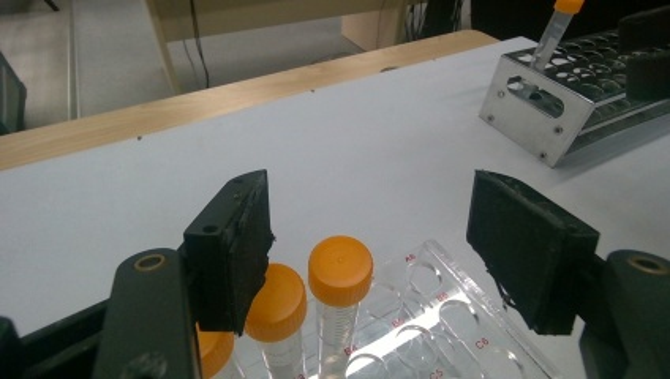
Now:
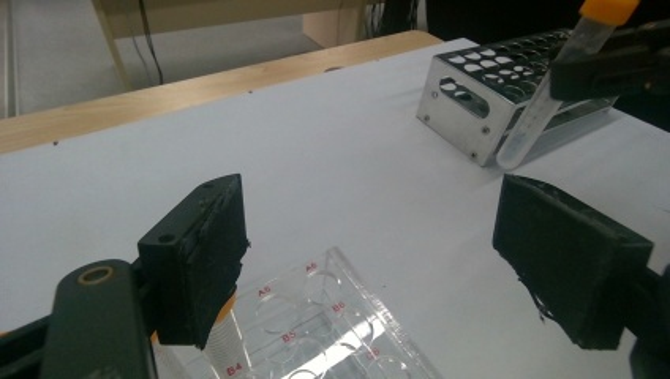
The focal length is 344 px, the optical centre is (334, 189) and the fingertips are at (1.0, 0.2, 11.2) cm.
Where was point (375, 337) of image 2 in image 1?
[481, 327]
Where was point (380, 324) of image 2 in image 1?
[485, 316]
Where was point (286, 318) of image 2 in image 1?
[391, 304]
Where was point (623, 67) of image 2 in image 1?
out of view
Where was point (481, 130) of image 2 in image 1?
[553, 130]
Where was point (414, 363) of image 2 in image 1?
[525, 355]
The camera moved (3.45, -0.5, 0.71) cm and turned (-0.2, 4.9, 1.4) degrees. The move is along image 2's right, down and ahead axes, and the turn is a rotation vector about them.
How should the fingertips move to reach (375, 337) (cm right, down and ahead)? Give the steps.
Match in image 1: (481, 327)
Lens distortion: small
With the camera's turn undone = (481, 327) rotated by (0.2, -4.9, -1.4) degrees = (450, 318)
Parallax in x = 450 - 375 = 75 px
Pixels from centre = 450 - 334 = 116 px
Depth = (focal length * move right - pixels from centre * move ahead) / parallax = (344 * 3.45 - 116 * 0.71) / 75 = (1186.8 - 82.36) / 75 = 1104.44 / 75 = 14.7 cm
Right of the camera = (x - centre x) * depth / focal length = (375 - 334) * 14.7 / 344 = 1.8 cm
Down from the camera = (y - centre y) * depth / focal length = (337 - 189) * 14.7 / 344 = 6.3 cm
From the fingertips = (right, down, depth) - fingertips = (1.8, 6.3, 14.7) - (1.0, 0.2, 11.2) = (0.8, 6.1, 3.5) cm
Would the fingertips close on that exact spot? no
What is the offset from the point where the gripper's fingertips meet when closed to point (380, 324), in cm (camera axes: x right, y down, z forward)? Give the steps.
Match in image 1: (485, 316)
Lens distortion: small
With the camera's turn undone = (485, 316) rotated by (0.2, -4.9, -1.4) degrees = (454, 307)
Parallax in x = 454 - 380 = 74 px
Pixels from centre = 454 - 334 = 120 px
Depth = (focal length * move right - pixels from centre * move ahead) / parallax = (344 * 3.45 - 120 * 0.71) / 74 = (1186.8 - 85.2) / 74 = 1101.6 / 74 = 14.9 cm
Right of the camera = (x - centre x) * depth / focal length = (380 - 334) * 14.9 / 344 = 2.0 cm
Down from the camera = (y - centre y) * depth / focal length = (324 - 189) * 14.9 / 344 = 5.8 cm
From the fingertips = (right, down, depth) - fingertips = (2.0, 5.8, 14.9) - (1.0, 0.2, 11.2) = (1.0, 5.6, 3.7) cm
Would the fingertips close on that exact spot? no
